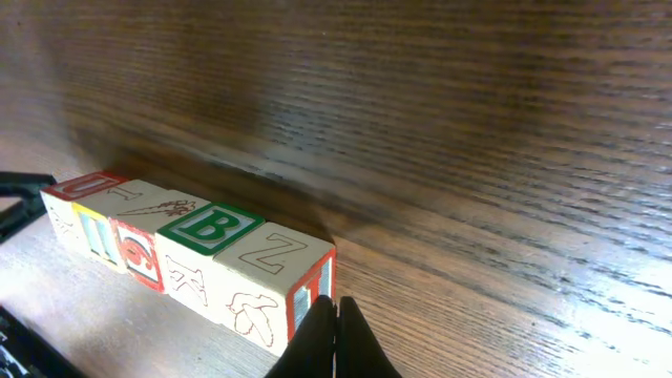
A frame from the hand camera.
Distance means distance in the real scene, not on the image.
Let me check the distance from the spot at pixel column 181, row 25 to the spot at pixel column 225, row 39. 0.022 metres
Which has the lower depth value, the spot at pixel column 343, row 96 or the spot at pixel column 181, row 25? the spot at pixel column 343, row 96
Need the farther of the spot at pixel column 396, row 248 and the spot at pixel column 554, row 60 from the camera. the spot at pixel column 396, row 248
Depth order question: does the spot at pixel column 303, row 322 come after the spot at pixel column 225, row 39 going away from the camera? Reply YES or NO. NO
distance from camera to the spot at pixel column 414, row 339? 0.119 metres
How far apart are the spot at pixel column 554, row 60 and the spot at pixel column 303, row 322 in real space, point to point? 0.079 metres
